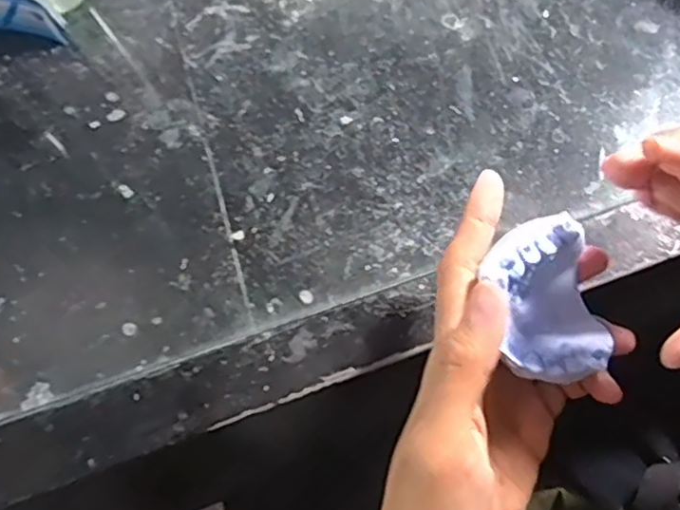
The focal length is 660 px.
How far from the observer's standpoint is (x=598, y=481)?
378mm

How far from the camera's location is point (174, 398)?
0.300 meters

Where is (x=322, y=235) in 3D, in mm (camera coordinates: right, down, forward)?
(-6, -10, 314)

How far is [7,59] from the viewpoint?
38.3 centimetres

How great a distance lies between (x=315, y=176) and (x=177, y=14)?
0.420 feet

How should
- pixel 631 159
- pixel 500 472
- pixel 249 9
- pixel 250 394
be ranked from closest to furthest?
1. pixel 631 159
2. pixel 500 472
3. pixel 250 394
4. pixel 249 9

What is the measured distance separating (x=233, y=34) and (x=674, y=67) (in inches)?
9.14

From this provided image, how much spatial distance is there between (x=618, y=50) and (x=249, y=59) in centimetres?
19.2

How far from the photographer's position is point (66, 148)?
356mm

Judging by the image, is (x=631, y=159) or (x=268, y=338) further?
(x=268, y=338)

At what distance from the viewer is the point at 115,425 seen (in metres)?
0.301

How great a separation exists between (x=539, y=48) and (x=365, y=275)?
0.152 meters

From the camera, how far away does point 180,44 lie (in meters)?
0.372

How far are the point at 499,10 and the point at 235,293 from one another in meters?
0.200

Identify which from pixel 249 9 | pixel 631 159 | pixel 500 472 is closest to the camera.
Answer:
pixel 631 159

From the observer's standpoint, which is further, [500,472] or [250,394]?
[250,394]

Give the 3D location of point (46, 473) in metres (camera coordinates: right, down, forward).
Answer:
(-0.111, 0.085, 0.298)

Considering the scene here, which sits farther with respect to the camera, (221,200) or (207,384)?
(221,200)

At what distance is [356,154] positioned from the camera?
327mm

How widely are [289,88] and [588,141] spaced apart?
15.3cm

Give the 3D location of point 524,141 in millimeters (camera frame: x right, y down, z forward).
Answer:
(91, -56, 314)

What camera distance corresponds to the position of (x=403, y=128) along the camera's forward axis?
1.076 feet

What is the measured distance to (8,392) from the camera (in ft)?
1.033
